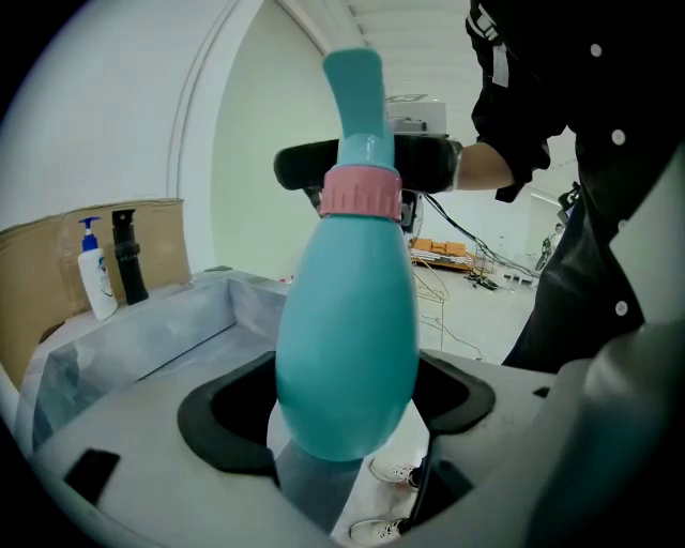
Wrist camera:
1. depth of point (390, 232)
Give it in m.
Roughly 0.072 m.
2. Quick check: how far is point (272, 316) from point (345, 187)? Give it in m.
Roughly 0.315 m.
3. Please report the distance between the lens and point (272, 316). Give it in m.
Roughly 0.311 m.
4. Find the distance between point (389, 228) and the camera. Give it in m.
Roughly 0.072 m.
